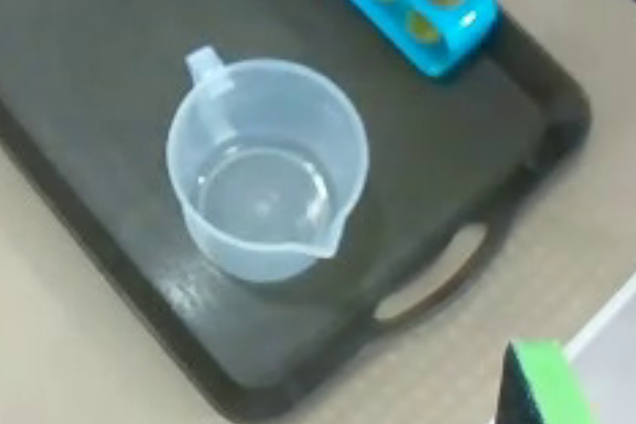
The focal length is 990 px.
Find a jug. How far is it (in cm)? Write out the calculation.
Location: (265, 142)
Opposite edges: (238, 275), (289, 64)
Apparent size = sqrt((289 - 238)^2 + (275 - 64)^2) = 217 px
Physical size ≈ 11.2 cm
Distance from the camera = focal length * physical size / apparent size = 990 * 11.2 / 217 = 51.1 cm
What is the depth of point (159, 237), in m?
0.57
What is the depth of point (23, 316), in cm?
55.5
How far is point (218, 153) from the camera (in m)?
0.54
